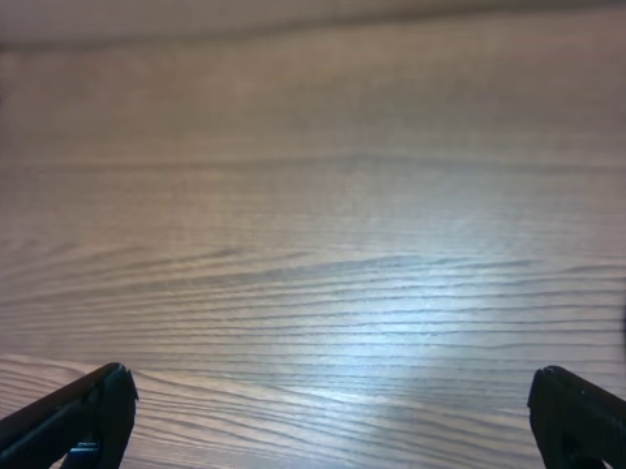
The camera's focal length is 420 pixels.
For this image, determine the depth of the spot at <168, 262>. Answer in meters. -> ~0.425 m
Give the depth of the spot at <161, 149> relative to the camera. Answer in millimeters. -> ~466 mm
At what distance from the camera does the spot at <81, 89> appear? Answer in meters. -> ~0.518 m
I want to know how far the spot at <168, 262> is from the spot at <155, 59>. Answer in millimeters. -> ~252 mm
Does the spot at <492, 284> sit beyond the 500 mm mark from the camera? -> No
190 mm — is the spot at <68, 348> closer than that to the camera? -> No
